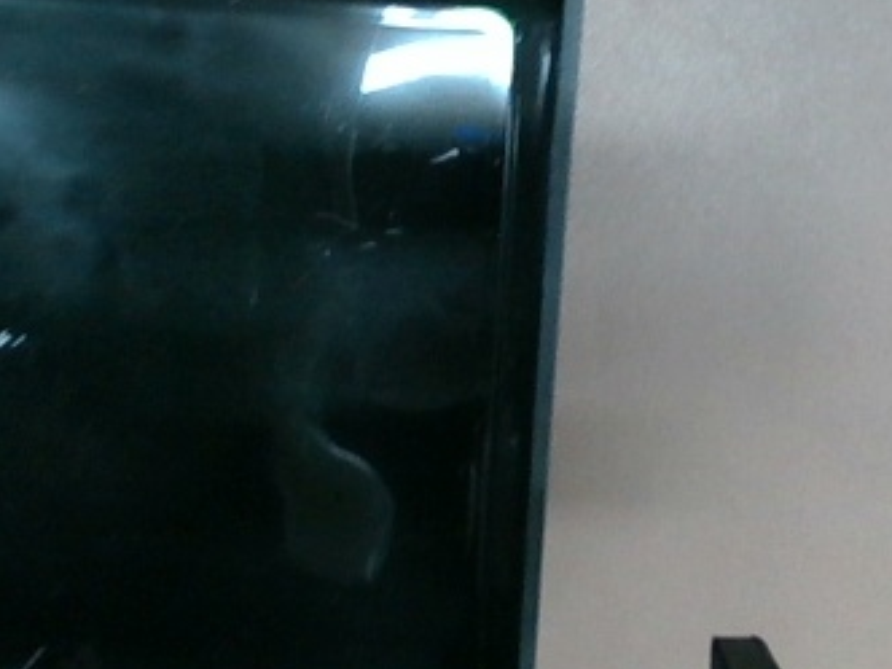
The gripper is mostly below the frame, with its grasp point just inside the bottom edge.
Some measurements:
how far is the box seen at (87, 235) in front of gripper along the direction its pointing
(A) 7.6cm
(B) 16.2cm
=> (B)
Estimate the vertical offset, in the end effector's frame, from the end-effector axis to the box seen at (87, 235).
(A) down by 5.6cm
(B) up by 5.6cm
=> (B)
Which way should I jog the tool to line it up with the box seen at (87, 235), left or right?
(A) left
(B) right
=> (A)
